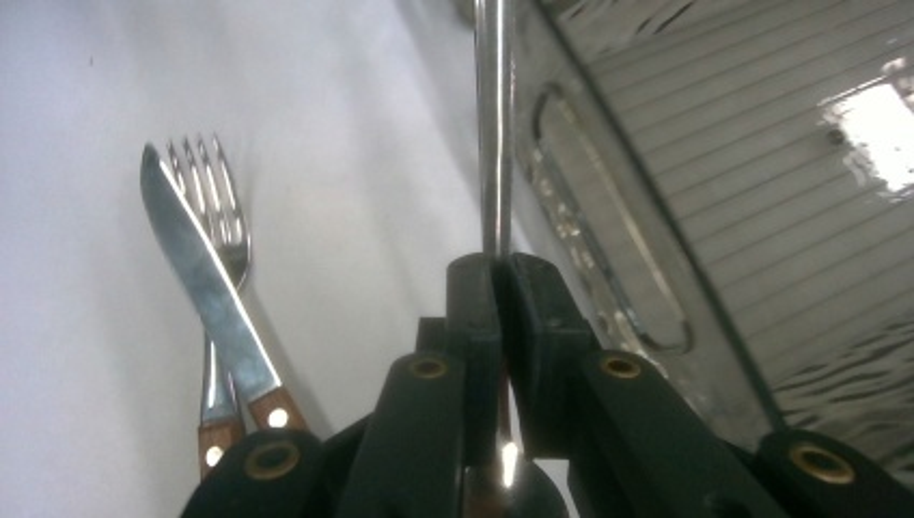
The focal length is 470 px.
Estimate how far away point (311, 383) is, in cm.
17.2
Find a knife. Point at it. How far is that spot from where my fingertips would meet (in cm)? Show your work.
Where the fingertips would meet: at (493, 286), depth ~ 11.2 cm
Knife: at (182, 236), depth ~ 17.4 cm
Forward = object depth - fingertip depth = 17.4 - 11.2 = 6.2 cm
Right of the fingertips ~ -11.1 cm
Down from the fingertips ~ -1.5 cm
Total distance = sqrt(forward**2 + right**2 + down**2) = sqrt(6.2**2 + (-11.1)**2 + (-1.5)**2) = 12.8 cm
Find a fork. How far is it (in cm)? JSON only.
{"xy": [203, 182], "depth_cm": 18.9}
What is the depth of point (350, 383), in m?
0.172
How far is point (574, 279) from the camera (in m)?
0.181
